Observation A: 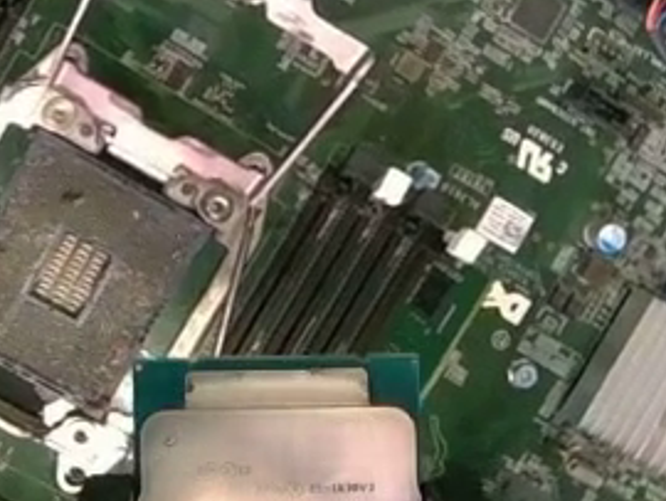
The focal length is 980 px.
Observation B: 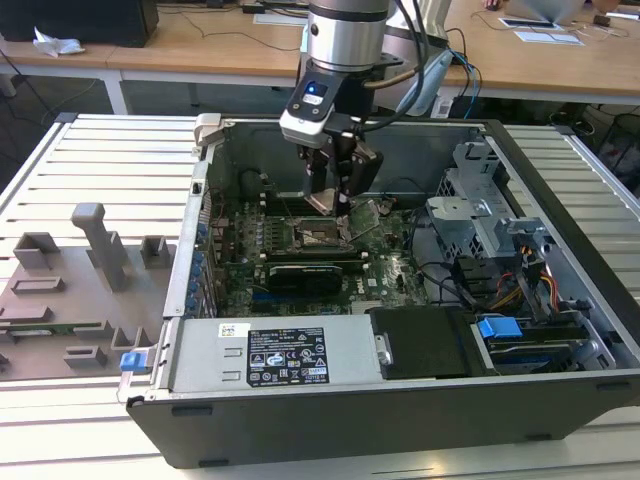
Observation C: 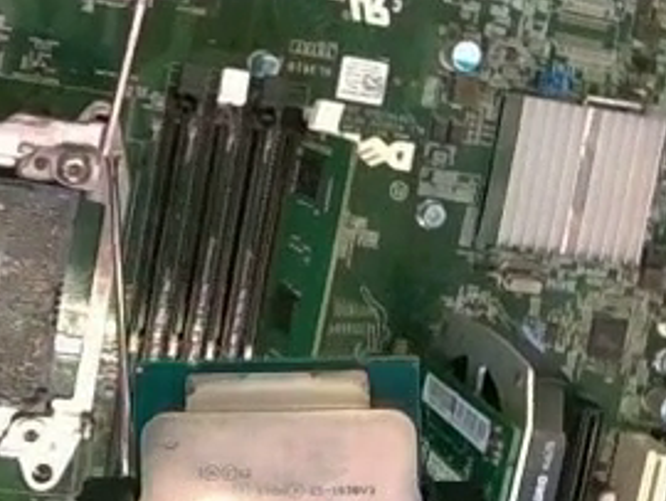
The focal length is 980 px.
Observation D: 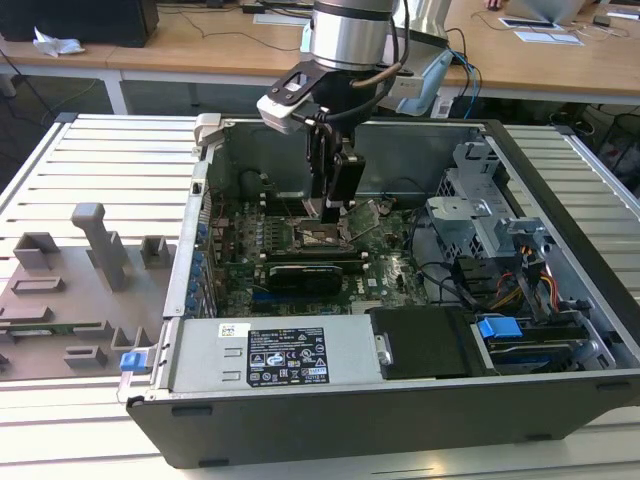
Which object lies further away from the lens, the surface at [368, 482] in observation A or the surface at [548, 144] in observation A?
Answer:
Probably the surface at [548, 144] in observation A.
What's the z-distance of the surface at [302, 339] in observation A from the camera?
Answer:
Around 10.4 inches.
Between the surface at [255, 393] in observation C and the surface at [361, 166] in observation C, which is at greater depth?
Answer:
That's the surface at [361, 166] in observation C.
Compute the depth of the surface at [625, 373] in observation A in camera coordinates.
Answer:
About 10.8 inches from the camera.
